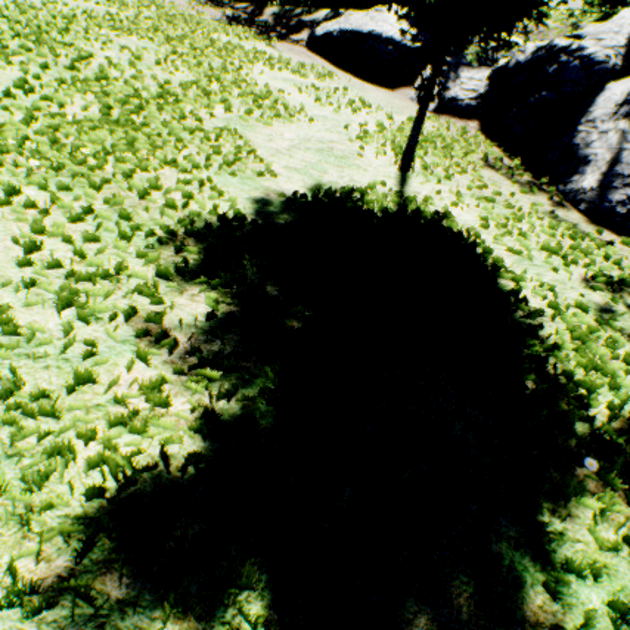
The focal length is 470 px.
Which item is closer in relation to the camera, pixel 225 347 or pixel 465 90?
pixel 225 347

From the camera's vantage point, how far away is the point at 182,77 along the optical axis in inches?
276

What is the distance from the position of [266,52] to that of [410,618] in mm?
10455

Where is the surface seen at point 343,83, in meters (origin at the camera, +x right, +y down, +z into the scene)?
(0.58, -4.65, 9.16)

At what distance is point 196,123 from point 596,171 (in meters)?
5.09

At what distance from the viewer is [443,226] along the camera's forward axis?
449 centimetres

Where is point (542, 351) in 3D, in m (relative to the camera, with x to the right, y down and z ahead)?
(1.59, 0.25, 3.22)

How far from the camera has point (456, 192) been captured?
211 inches

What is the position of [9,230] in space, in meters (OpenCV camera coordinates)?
(-1.97, -0.56, 3.16)

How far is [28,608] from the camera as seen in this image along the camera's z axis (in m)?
1.56

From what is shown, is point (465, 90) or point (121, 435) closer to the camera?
point (121, 435)

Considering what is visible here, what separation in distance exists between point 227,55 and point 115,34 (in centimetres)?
190

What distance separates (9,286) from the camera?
2.75 metres

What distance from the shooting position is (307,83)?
8482mm

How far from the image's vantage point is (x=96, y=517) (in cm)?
181

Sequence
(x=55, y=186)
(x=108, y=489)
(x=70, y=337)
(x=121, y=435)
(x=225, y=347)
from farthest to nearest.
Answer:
(x=55, y=186), (x=225, y=347), (x=70, y=337), (x=121, y=435), (x=108, y=489)

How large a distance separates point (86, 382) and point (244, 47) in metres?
9.46

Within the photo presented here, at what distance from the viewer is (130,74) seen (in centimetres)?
657

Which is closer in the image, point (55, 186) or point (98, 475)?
point (98, 475)

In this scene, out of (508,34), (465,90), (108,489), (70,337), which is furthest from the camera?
(465,90)

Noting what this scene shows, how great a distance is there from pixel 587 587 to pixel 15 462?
2.37 m

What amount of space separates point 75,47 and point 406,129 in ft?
16.4

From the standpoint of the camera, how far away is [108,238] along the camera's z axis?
10.9 feet
